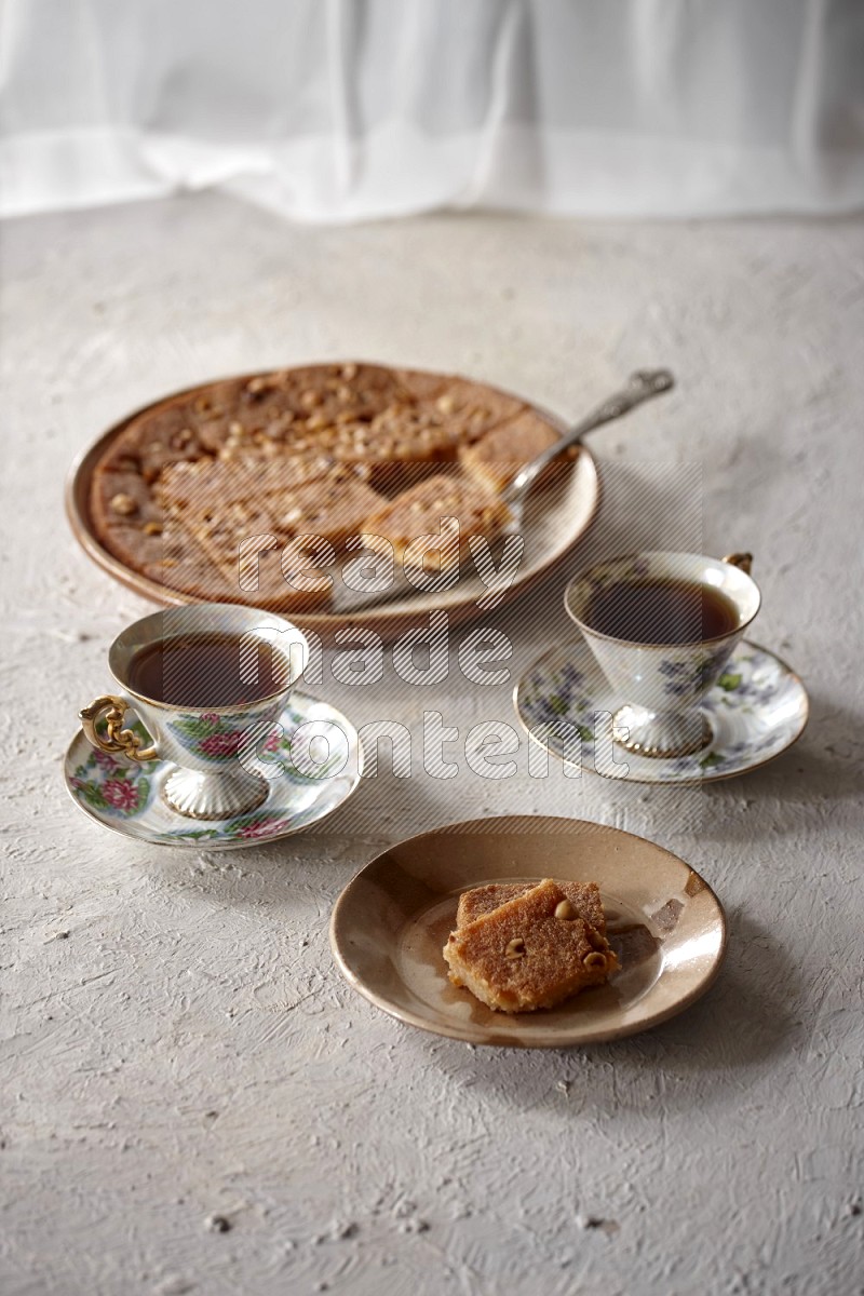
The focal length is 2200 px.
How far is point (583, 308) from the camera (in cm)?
163.4
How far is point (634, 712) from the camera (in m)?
1.105
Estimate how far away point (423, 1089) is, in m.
0.931
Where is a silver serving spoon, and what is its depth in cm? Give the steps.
Pixel: (513, 491)
Endpoints: (339, 613), (666, 369)
Apparent span = √((666 − 339)² + (613 − 369)²) = 408 px
Actual span ≈ 24.0 cm
Distance from the camera = focal length × actual span / apparent span = 2200 × 24.0 / 408 = 129.4 cm
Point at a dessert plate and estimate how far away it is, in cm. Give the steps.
Pixel: (528, 850)
Endpoints: (331, 925), (723, 932)
Apparent span = √((723 − 331)² + (932 − 925)²) = 392 px
Actual span ≈ 17.3 cm
Distance from the camera = focal length × actual span / apparent span = 2200 × 17.3 / 392 = 97.1 cm
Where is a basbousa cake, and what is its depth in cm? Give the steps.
Pixel: (299, 473)
Endpoints: (90, 512), (552, 427)
Apparent span = √((552 − 90)² + (512 − 427)²) = 470 px
Actual span ≈ 28.1 cm
Distance from the camera = focal length × actual span / apparent span = 2200 × 28.1 / 470 = 131.5 cm
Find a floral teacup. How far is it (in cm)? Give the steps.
Pixel: (197, 727)
Endpoints: (166, 799), (239, 605)
Apparent span = √((239 − 166)² + (799 − 605)²) = 207 px
Actual span ≈ 9.9 cm
Distance from the camera = focal length × actual span / apparent span = 2200 × 9.9 / 207 = 105.2 cm
